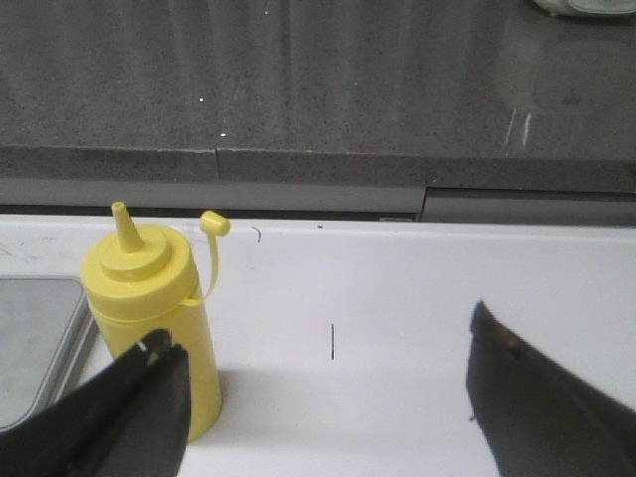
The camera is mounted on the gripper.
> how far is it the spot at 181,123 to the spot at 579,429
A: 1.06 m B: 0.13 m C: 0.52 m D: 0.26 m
C
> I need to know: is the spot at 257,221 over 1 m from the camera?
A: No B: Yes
A
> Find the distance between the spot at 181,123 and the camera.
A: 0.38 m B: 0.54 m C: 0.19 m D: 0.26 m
B
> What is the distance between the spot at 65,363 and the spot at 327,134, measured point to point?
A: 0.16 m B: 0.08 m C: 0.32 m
C
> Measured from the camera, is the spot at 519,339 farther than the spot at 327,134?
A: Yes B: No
B
